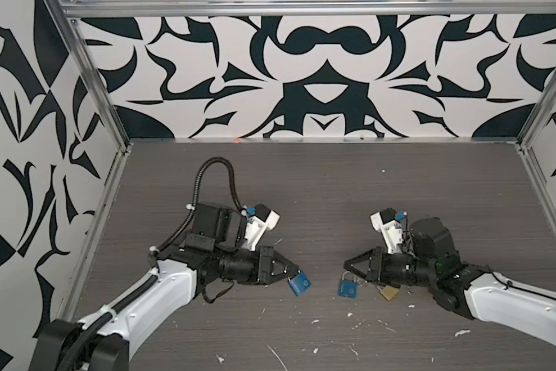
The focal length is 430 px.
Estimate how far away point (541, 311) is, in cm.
53.0
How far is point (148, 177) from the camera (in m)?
1.213
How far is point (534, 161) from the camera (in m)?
1.271
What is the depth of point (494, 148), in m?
1.269
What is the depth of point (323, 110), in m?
1.211
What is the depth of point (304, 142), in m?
1.297
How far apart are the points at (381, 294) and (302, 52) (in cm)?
61.5
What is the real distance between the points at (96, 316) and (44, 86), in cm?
66.2
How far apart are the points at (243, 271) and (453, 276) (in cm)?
35.3
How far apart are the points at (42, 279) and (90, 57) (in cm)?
54.1
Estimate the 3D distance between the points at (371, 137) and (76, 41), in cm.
81.7
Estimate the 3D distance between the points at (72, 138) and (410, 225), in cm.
83.6
